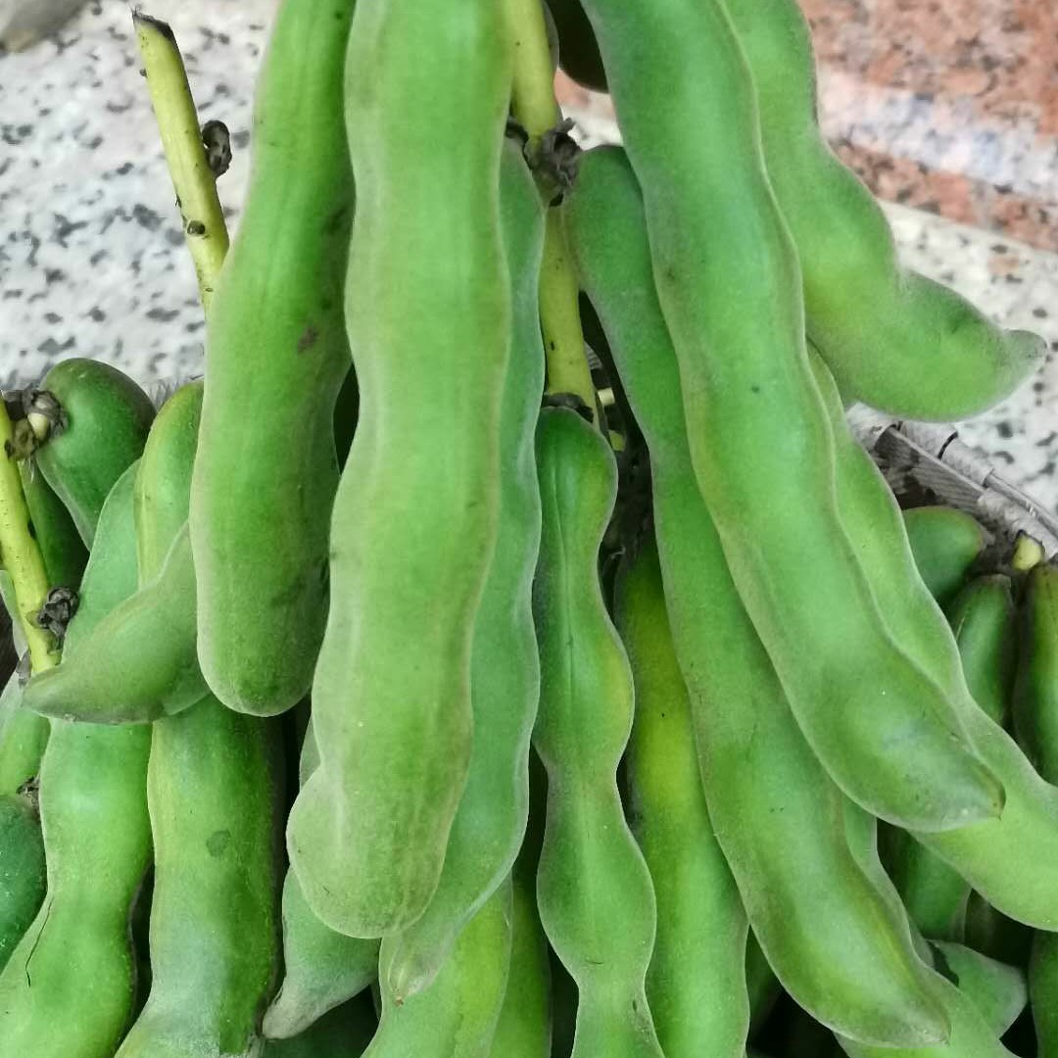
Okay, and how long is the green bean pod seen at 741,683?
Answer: Taking its longest dimension, the green bean pod seen at 741,683 measures about 14.1 cm.
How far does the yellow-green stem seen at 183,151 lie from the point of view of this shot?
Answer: Judging by eye, the yellow-green stem seen at 183,151 is 30.8 cm from the camera.
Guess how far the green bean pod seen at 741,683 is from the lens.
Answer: From where the picture was taken, the green bean pod seen at 741,683 is about 27.7 cm away.
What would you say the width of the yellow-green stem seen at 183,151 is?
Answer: The width across the yellow-green stem seen at 183,151 works out to 0.7 cm.
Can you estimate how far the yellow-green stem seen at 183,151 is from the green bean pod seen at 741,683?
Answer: The yellow-green stem seen at 183,151 lies at a distance from the green bean pod seen at 741,683 of about 13.0 cm.
